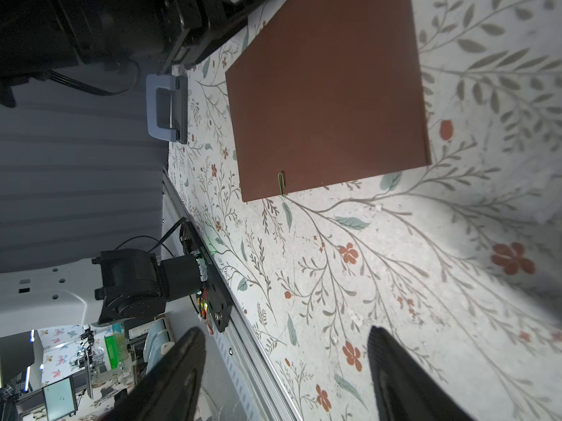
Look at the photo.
The planar move that aligns the end effector with the green paperclip at pixel (282, 176) is 0.8 cm to the left and 1.3 cm up.
Counting only the direction the gripper points, the green paperclip at pixel (282, 176) is ahead of the jaw tips by 14.8 cm.
